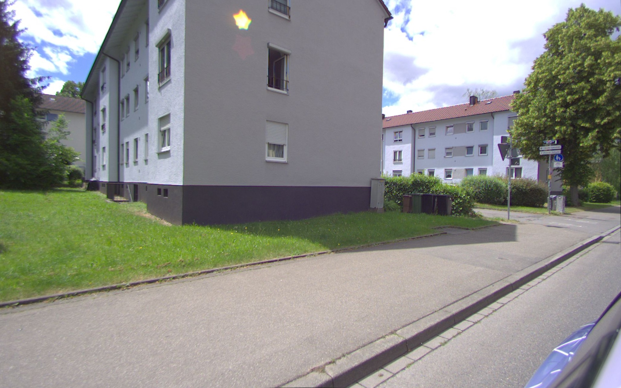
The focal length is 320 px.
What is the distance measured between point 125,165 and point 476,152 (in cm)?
3486

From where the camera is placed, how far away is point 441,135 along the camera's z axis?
130ft

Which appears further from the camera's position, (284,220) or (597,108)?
(597,108)

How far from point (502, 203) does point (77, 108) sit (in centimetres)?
5126

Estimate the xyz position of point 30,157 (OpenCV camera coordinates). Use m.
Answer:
(-19.23, -2.17, 22.42)

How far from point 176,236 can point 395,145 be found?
40635 mm

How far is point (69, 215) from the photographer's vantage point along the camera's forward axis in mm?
10245

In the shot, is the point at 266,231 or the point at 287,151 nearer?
the point at 266,231

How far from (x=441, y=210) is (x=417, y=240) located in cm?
662

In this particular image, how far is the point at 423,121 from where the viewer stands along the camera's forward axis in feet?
136

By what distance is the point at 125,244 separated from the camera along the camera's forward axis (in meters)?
6.29

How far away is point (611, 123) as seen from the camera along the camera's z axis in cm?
2381

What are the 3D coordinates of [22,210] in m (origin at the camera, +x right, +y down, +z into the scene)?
(-9.35, 0.65, 10.57)

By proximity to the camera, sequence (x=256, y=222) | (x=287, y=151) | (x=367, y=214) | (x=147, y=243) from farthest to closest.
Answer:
1. (x=367, y=214)
2. (x=287, y=151)
3. (x=256, y=222)
4. (x=147, y=243)

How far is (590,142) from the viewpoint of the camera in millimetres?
23543

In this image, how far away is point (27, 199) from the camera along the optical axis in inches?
579

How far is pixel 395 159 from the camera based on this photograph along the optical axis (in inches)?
1746

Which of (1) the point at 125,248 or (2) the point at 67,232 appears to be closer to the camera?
(1) the point at 125,248

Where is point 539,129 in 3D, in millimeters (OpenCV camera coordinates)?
(19163, -4774, 26320)

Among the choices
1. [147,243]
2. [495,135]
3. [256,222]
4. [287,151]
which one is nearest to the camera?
[147,243]

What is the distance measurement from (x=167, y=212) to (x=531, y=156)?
31.4 meters

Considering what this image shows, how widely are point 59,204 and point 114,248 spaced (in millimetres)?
9787

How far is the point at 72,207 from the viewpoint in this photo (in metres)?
11.9
